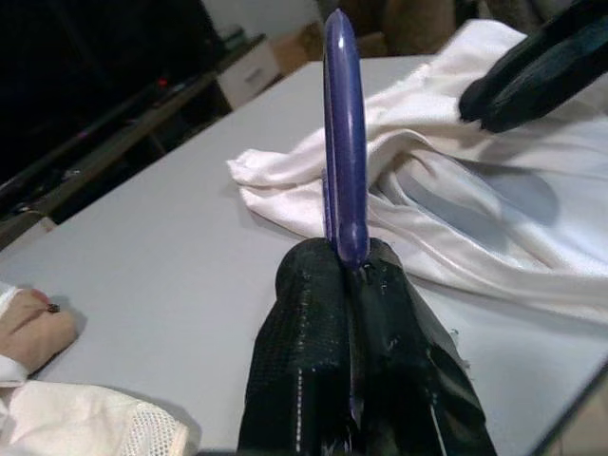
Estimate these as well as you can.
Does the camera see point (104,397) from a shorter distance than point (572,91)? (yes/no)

no

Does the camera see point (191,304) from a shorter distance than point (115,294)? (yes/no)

yes

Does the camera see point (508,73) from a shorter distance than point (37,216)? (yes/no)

yes

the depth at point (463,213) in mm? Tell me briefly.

Roughly 270 mm from the viewpoint.

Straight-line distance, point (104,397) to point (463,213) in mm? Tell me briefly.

roughly 289 mm

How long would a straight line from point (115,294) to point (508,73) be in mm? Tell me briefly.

Roughly 409 mm in a straight line.

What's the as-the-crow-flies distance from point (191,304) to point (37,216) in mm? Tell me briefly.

Approximately 1112 mm.

